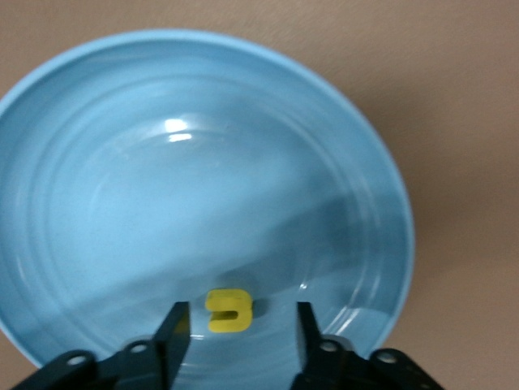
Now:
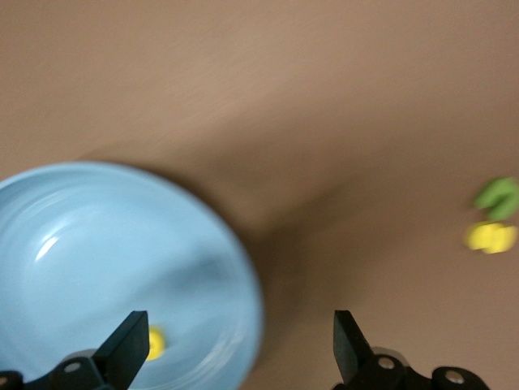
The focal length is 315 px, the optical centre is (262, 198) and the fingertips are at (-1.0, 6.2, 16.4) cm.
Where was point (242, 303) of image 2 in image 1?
[379, 275]
